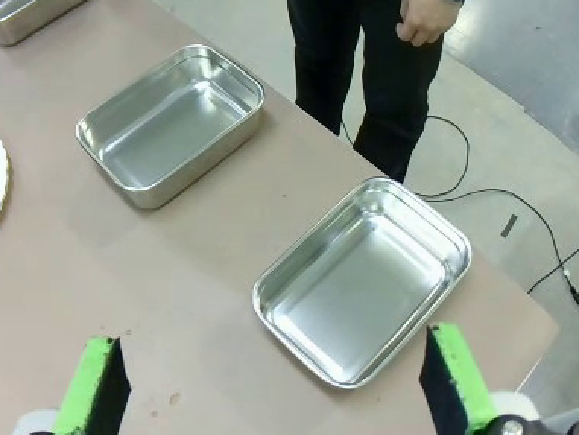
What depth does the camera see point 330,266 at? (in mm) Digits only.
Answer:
530
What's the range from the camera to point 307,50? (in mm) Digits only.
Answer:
1237
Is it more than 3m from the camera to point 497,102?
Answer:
no
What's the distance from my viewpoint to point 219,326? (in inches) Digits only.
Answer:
19.8
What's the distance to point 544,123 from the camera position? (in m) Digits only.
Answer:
1.762
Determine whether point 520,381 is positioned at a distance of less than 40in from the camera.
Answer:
yes
